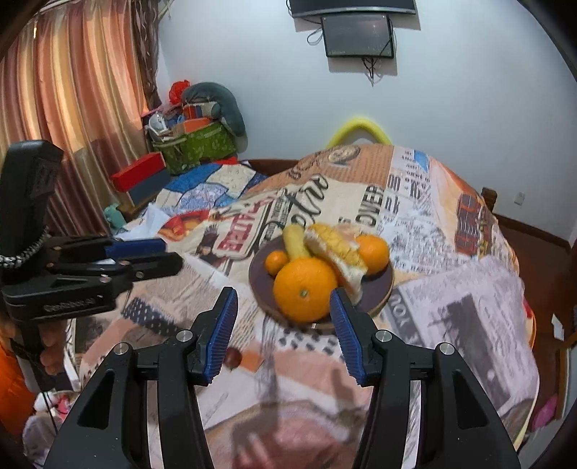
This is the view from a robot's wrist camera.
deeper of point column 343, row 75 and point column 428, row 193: Point column 343, row 75
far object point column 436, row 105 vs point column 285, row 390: Point column 436, row 105
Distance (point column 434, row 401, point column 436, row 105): 144.5 centimetres
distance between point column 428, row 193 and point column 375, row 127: 95.2 centimetres
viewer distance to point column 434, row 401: 4.6 centimetres
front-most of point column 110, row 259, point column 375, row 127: Point column 110, row 259
